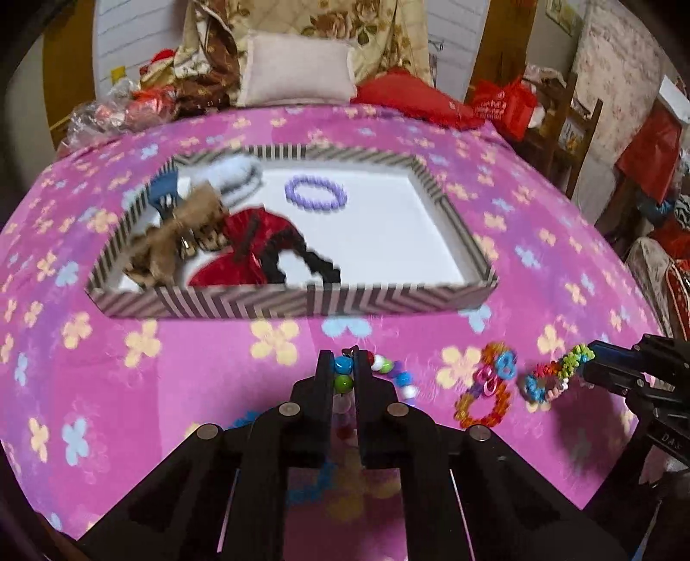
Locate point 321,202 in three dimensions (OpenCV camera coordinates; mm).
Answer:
(-26, -92, 268)

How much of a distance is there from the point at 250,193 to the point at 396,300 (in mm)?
203

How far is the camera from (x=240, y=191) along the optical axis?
0.842ft

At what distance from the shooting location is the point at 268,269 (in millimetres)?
189

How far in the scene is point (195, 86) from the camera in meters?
0.551

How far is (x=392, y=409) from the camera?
0.078 meters

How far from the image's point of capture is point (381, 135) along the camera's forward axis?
1.523 ft

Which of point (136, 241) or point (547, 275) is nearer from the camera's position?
point (136, 241)

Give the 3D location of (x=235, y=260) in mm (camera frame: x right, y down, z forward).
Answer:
(-83, -23, 188)

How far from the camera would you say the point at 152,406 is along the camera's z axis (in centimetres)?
13.0

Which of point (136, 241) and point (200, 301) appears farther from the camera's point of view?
point (136, 241)

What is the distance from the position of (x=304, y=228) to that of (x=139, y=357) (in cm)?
18.6

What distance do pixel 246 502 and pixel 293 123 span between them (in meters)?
0.531

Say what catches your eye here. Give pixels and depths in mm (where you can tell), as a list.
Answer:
- orange bracelet (482, 403)
- striped tray (301, 302): 169 mm

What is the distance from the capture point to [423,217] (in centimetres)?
28.8

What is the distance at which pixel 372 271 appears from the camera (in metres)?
0.225

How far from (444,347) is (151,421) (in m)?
0.216

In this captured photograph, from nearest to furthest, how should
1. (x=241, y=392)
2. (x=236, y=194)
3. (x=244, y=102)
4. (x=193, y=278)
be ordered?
(x=241, y=392), (x=193, y=278), (x=236, y=194), (x=244, y=102)
